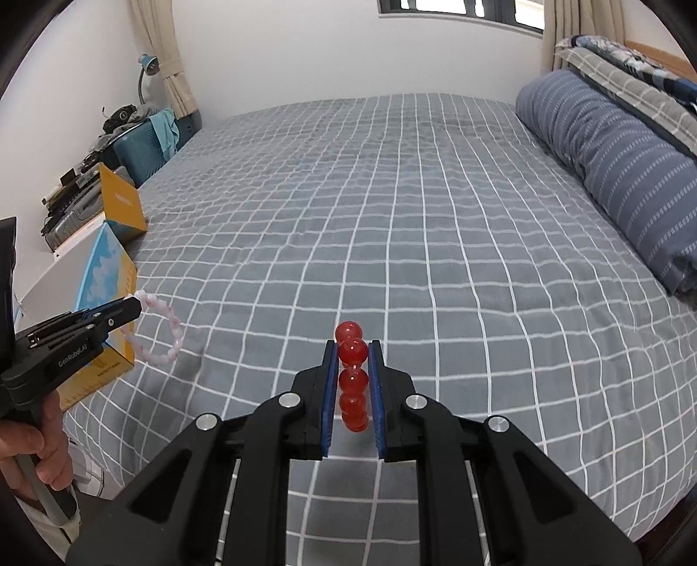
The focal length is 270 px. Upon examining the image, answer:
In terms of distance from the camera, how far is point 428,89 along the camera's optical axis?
2.857ft

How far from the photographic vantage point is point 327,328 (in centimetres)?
26.8

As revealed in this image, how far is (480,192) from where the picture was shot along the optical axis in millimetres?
442

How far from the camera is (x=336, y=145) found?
679 millimetres

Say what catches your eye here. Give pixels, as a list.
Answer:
- yellow box lid (122, 204)
- red bead bracelet (352, 378)

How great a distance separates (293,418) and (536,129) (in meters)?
0.977

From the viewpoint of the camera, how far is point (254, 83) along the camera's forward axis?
92.1 centimetres

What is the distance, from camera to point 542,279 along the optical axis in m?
0.276

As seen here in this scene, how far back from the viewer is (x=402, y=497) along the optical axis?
6.02 inches

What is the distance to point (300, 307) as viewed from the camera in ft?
0.941

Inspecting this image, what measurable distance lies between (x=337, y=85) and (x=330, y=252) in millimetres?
986

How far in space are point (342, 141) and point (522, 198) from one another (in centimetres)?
51.2

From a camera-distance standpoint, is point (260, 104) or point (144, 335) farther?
point (260, 104)

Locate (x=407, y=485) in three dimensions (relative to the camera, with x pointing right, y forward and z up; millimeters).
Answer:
(39, 160, -155)

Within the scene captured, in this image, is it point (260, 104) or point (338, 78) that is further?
point (260, 104)

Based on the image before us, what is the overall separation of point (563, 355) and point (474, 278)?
0.137m

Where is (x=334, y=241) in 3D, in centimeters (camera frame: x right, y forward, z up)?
(-3.1, 36.7, 5.8)

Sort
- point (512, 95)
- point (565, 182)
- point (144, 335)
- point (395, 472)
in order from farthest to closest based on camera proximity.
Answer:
point (512, 95), point (565, 182), point (144, 335), point (395, 472)
